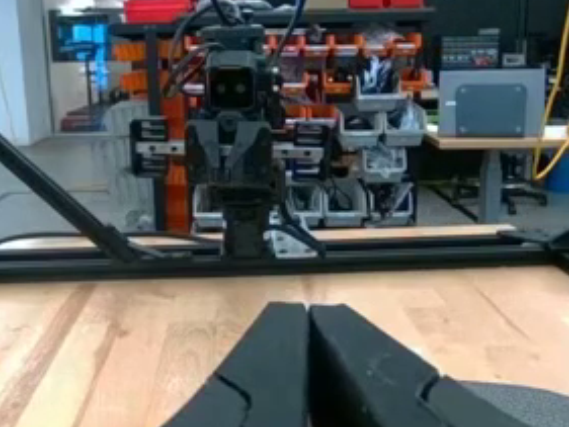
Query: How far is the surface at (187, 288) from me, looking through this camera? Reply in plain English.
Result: Around 0.724 m.
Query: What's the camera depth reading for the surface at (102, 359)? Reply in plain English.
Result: About 0.564 m.
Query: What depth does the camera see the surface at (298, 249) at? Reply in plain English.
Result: About 0.787 m.
